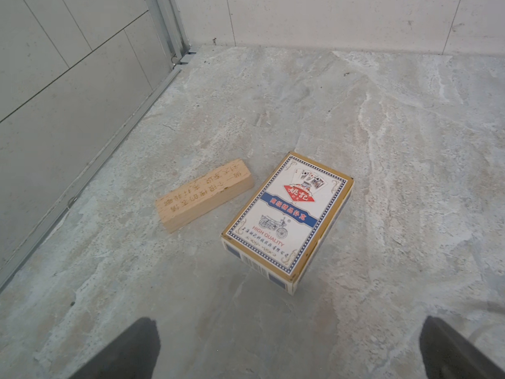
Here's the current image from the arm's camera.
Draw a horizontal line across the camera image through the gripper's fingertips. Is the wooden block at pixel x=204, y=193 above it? yes
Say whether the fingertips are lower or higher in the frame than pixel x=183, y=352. higher
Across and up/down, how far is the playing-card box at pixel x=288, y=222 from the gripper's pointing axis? 0.2 cm to the left; 2.9 cm down
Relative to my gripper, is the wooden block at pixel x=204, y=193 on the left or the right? left
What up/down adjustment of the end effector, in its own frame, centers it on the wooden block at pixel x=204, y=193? 2.7 cm down
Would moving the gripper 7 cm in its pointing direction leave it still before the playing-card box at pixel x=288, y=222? yes
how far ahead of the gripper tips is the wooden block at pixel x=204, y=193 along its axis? 12.5 cm
